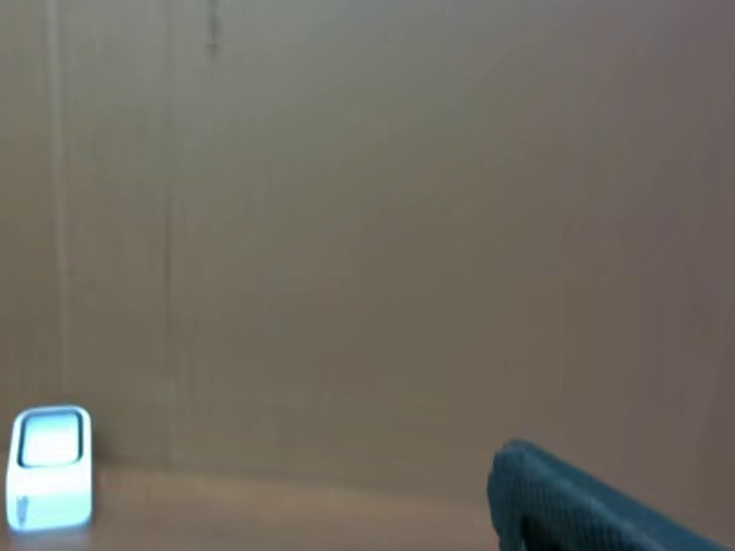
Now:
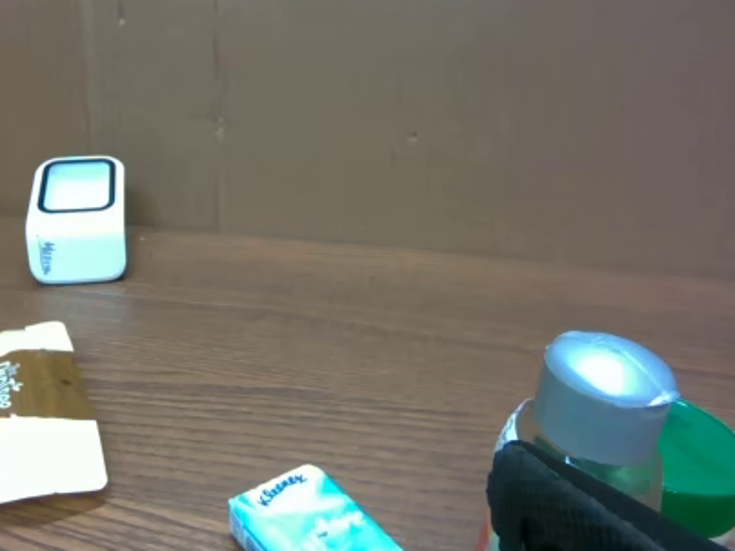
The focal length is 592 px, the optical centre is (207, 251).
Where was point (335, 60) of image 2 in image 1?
[263, 336]
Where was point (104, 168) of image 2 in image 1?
[73, 420]
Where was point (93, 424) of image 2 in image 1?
out of view
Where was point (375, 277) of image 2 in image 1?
[302, 518]
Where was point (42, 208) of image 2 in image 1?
[21, 463]
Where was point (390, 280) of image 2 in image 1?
[314, 521]
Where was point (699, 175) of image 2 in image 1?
[542, 431]
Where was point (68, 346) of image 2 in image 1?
out of view
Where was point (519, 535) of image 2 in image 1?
on the gripper
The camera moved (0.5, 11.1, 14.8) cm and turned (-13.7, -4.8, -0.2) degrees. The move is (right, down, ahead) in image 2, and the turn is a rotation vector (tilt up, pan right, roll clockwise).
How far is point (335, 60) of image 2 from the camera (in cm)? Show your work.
In image 1: (263, 336)
Lens distortion: small
Corrected for the turn = (263, 336) rotated by (13.7, 4.8, 0.2) degrees = (313, 194)
Disparity in y = 194 − 60 = 134 px
Pixels from centre = 194 − 251 = -57 px
Depth = (focal length × move down − pixels from centre × move ahead) / disparity = (592 × 11.1 − (-57) × 14.8) / 134 = (6571.2 − (-843.6)) / 134 = 7414.8 / 134 = 55.3 cm
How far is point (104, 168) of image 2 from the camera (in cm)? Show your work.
In image 1: (73, 420)
Lens distortion: small
Corrected for the turn = (73, 420) rotated by (13.7, 4.8, 0.2) degrees = (128, 272)
Disparity in y = 272 − 168 = 104 px
Pixels from centre = 272 − 251 = 21 px
Depth = (focal length × move down − pixels from centre × move ahead) / disparity = (592 × 11.1 − 21 × 14.8) / 104 = (6571.2 − 310.8) / 104 = 6260.4 / 104 = 60.2 cm
